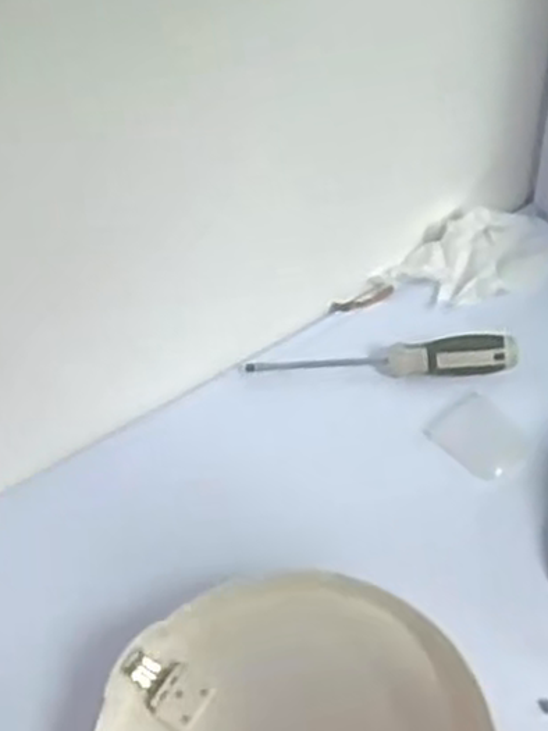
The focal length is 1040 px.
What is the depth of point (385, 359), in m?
0.710
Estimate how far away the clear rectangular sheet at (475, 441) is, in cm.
68.5
